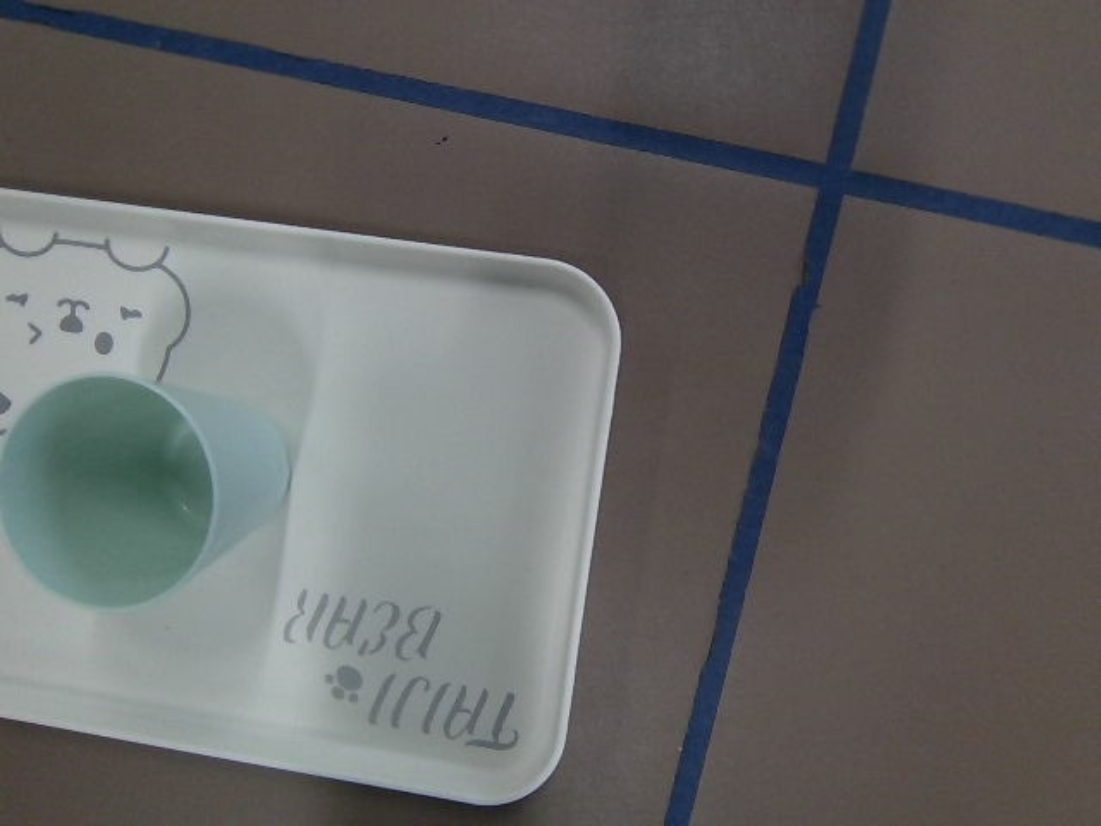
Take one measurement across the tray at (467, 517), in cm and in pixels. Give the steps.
Actual size ≈ 22.3 cm
Opposite edges: (246, 761), (315, 230)
Apparent size = sqrt((315 - 246)^2 + (761 - 230)^2) = 535 px
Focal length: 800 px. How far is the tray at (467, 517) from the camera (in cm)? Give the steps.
Distance = focal length * actual size / apparent size = 800 * 22.3 / 535 = 33.3 cm
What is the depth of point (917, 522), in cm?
31.9
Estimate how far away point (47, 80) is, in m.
0.339
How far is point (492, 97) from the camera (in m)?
0.327
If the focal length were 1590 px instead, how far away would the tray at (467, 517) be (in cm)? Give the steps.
Distance = focal length * actual size / apparent size = 1590 * 22.3 / 535 = 66.3 cm
